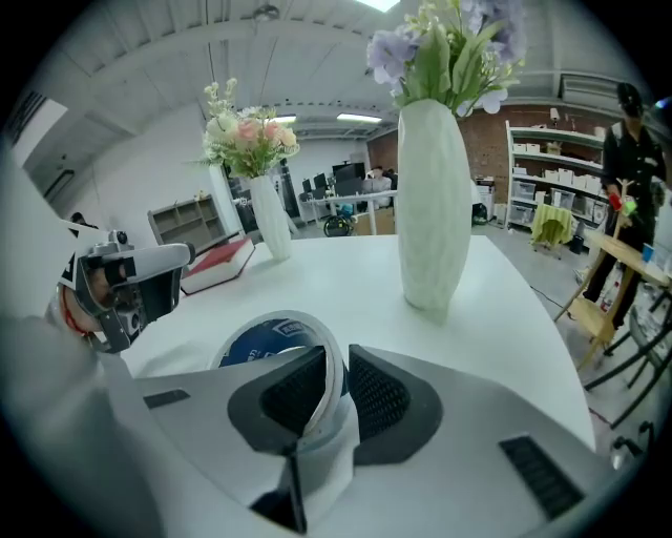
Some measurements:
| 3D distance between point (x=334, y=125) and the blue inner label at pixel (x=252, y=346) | 521.9 centimeters |
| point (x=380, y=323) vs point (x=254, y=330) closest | point (x=254, y=330) |
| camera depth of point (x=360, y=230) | 213.0 centimeters |
